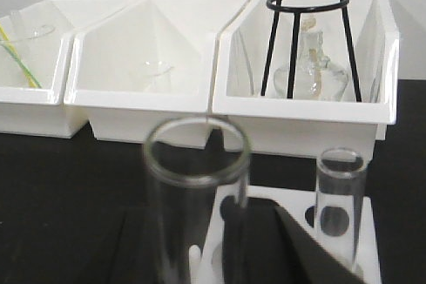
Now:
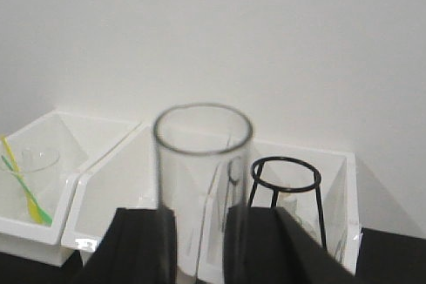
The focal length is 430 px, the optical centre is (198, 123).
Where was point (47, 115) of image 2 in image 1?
[40, 1]
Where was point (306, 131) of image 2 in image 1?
out of view
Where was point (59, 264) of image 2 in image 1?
[68, 135]
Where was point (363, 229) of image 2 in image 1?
[399, 79]
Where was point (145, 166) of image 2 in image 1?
[151, 43]
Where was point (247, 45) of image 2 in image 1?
out of view
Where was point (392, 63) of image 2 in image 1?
out of view
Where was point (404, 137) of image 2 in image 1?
out of view
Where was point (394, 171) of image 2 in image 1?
out of view
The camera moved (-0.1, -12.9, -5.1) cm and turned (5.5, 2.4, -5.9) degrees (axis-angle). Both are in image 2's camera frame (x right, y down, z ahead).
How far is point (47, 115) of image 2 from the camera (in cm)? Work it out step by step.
Same point in image 1: (40, 1)
Lens distortion: small
Corrected for the turn = (40, 1) rotated by (-5.5, -2.4, 5.9) degrees = (35, 27)
Disparity in y = 27 - 115 = -88 px
Pixels from centre = 27 - 123 = -96 px
Depth = (focal length * move down - pixels from centre * move ahead) / disparity = (430 * (-12.9) - (-96) * (-5.1)) / (-88) = (-5547 - 489.6) / (-88) = -6036.6 / (-88) = 68.6 cm
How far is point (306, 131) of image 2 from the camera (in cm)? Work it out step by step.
Same point in image 1: out of view, so can't triangulate
Depth ≈ 60.6 cm
